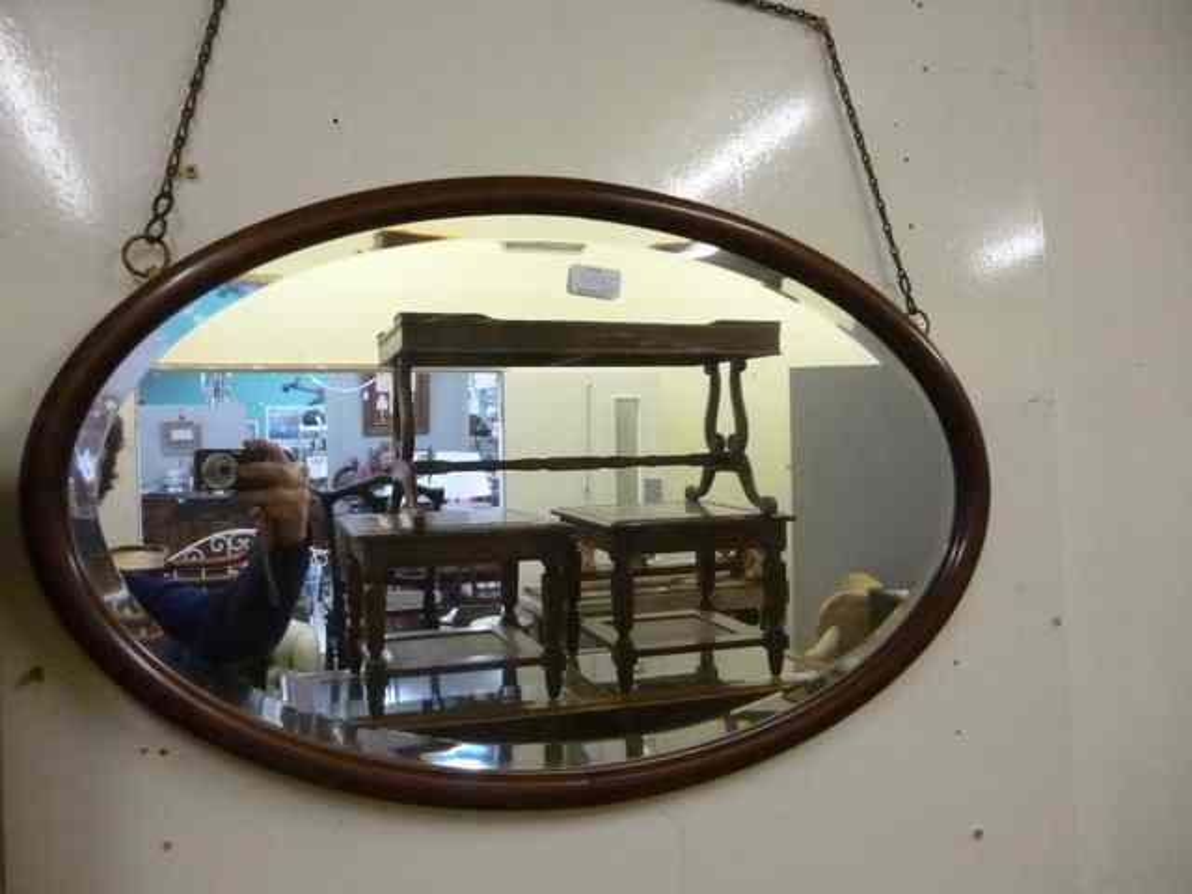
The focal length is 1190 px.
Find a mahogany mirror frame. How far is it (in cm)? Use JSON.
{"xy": [408, 773], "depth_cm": 97.1}
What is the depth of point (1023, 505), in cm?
115.6
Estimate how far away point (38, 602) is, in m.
0.917
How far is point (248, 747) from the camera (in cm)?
93.1
